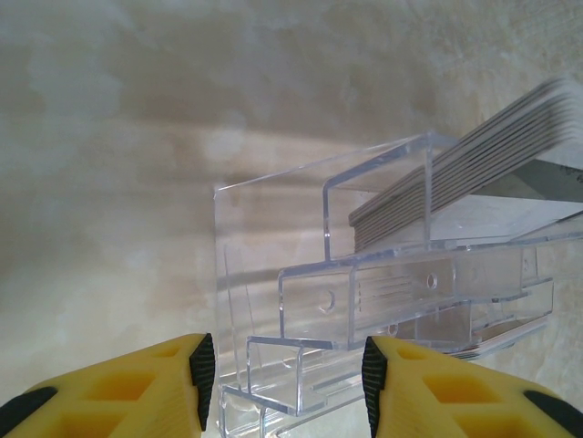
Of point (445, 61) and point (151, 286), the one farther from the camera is point (445, 61).
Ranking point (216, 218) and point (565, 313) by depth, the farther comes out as point (565, 313).
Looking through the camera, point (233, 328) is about 152 millimetres away.
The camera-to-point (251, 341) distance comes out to 154 millimetres.
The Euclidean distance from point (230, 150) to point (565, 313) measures 409 millimetres.
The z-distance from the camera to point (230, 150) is 155 millimetres.
